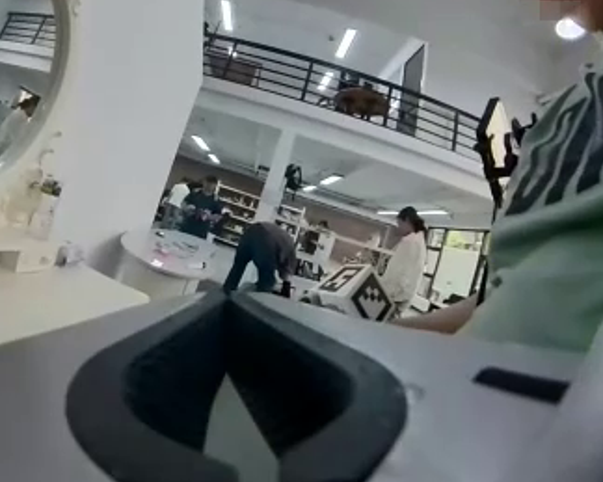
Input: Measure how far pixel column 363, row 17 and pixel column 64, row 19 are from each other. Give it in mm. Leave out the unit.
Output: 5530
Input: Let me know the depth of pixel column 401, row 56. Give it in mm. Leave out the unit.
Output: 4985
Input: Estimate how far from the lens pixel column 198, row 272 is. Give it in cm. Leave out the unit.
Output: 141.8
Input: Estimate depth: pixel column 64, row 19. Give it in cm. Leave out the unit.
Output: 40.4
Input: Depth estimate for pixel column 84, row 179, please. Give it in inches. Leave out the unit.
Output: 33.1
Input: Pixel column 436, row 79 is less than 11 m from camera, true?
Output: yes
